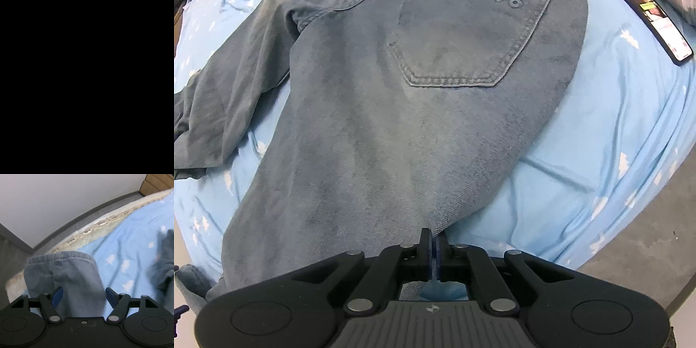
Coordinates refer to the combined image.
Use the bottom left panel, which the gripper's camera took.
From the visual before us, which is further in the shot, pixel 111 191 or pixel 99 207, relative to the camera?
pixel 99 207

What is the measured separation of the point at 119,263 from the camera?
0.816 feet

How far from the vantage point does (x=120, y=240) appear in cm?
26.4

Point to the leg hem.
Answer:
(60, 257)

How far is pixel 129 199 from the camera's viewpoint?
1001 mm

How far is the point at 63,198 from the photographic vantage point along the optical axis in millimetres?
592

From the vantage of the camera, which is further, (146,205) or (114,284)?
(146,205)

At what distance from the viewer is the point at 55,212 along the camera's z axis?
0.662m

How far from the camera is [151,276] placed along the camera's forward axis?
0.239m

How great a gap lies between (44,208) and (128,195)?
1030 mm

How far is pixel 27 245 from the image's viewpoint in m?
0.713

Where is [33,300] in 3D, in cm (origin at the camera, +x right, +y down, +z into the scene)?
(-5.3, 3.9, 8.2)

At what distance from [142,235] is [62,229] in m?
0.755

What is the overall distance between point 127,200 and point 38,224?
1060mm

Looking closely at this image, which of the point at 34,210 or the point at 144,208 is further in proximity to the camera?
the point at 34,210

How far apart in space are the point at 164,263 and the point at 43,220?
75.6 centimetres

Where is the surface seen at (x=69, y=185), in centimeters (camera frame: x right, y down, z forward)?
(-11.3, -50.5, 50.7)

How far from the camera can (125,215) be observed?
0.300 meters
